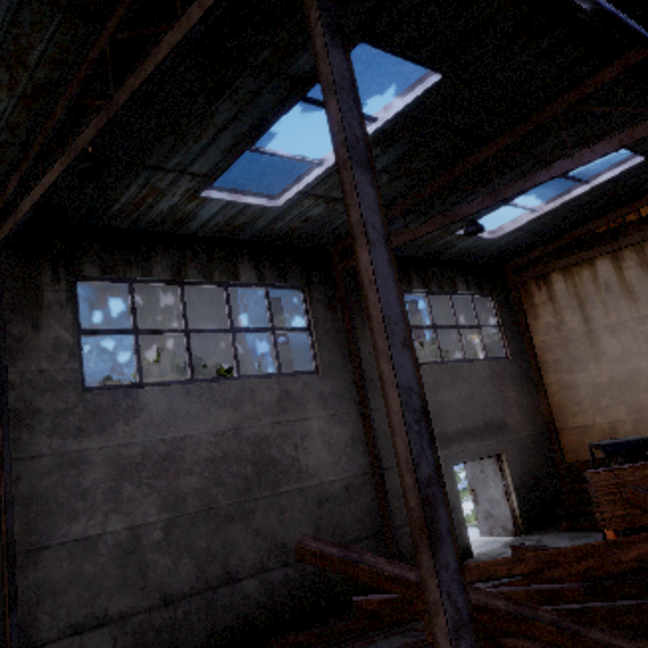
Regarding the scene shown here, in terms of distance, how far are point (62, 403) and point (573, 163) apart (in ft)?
32.0

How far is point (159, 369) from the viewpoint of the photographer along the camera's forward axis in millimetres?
39183

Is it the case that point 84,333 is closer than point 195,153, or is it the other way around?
point 195,153

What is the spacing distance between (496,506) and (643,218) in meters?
9.12

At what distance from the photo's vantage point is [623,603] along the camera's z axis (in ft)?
23.1

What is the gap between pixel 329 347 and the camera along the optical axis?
1495cm

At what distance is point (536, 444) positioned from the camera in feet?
64.9

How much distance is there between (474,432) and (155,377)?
25694mm

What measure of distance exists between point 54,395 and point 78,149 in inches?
181

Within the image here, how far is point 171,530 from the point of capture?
11258 mm

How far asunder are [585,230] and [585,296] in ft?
6.45

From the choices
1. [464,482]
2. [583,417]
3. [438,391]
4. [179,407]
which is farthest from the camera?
[464,482]

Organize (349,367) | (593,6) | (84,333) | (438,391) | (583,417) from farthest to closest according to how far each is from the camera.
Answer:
(583,417) > (438,391) > (349,367) > (84,333) > (593,6)

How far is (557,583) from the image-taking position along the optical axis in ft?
29.0

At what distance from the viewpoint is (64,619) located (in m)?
9.77

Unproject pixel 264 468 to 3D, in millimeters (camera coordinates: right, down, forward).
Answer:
(-1222, 2821, 12891)

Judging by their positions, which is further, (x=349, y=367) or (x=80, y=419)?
(x=349, y=367)

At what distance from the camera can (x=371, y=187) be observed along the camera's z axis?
4.20 metres

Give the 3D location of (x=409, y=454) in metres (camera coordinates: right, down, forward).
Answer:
(0.48, 0.74, 3.78)

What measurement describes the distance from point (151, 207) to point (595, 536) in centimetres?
1342

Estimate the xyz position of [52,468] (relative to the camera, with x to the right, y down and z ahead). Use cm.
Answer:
(-435, 227, 1011)

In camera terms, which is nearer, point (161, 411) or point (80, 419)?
point (80, 419)

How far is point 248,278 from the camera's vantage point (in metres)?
13.8
